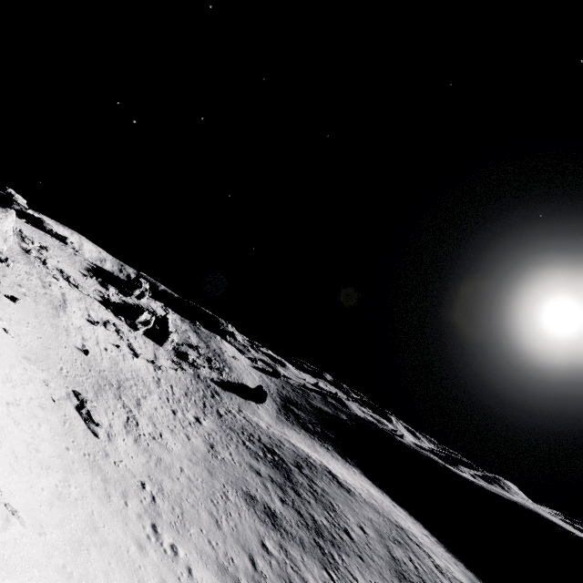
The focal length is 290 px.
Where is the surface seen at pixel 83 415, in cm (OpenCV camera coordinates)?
(-1153, 688, 1614)

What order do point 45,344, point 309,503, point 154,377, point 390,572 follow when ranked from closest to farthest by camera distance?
point 45,344 < point 390,572 < point 309,503 < point 154,377

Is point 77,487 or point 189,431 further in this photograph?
point 189,431

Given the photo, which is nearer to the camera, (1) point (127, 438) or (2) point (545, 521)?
(1) point (127, 438)

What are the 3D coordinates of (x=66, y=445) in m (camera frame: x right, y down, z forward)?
(-9.87, 6.79, 12.81)

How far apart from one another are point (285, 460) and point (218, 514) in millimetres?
16331

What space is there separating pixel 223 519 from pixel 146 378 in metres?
17.4

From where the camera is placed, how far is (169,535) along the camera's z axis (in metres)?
13.1

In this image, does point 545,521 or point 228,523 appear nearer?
point 228,523

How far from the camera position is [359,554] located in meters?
22.3

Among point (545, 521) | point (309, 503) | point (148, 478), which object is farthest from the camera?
point (545, 521)

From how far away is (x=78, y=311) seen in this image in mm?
29062

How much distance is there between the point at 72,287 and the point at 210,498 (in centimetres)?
2672

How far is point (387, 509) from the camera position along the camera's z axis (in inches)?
1412

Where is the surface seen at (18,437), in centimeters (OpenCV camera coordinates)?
(-916, 491, 979)

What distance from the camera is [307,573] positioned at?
1716 cm

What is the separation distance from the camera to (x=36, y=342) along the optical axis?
18297 mm

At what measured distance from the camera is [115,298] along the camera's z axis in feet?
135

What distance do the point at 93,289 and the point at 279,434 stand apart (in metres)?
32.0

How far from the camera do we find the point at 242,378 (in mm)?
57062

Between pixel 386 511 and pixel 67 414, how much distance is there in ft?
119

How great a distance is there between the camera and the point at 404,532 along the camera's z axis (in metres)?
31.4

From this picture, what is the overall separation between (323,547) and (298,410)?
41695 mm
